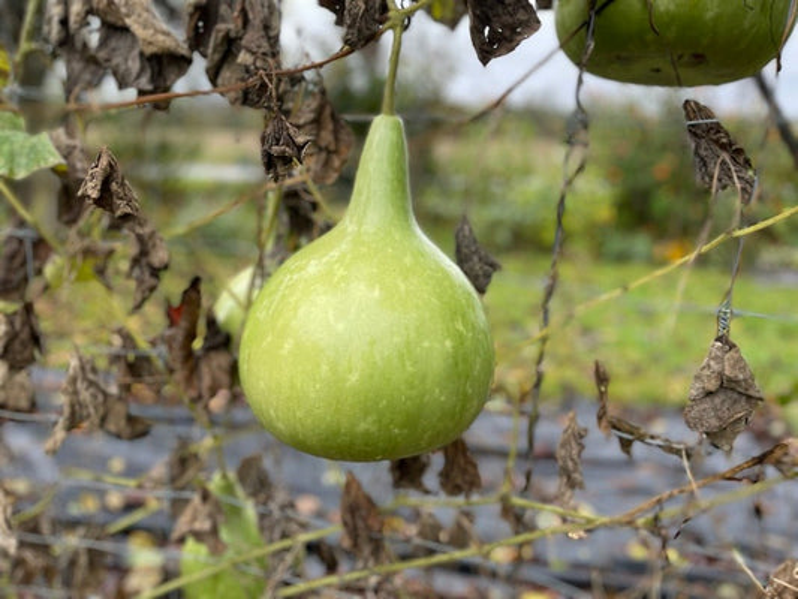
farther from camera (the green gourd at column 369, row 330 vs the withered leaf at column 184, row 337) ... The withered leaf.
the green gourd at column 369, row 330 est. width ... 0.159 m.
